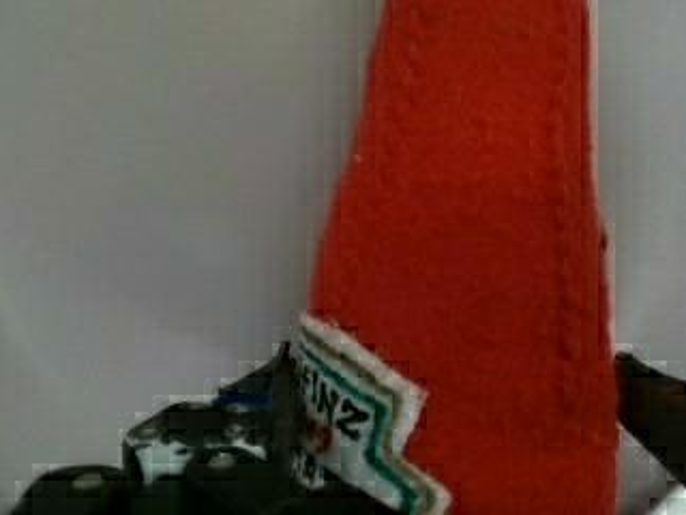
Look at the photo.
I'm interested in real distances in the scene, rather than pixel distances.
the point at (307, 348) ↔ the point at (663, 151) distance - 10.7 centimeters
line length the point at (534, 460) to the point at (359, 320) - 5.1 centimeters
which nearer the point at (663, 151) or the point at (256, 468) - The point at (256, 468)
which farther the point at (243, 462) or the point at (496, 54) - The point at (496, 54)
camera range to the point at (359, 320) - 15.5 centimeters
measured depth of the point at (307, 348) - 15.4 centimeters
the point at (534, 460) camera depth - 15.4 centimeters
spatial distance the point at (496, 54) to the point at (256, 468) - 11.3 centimeters
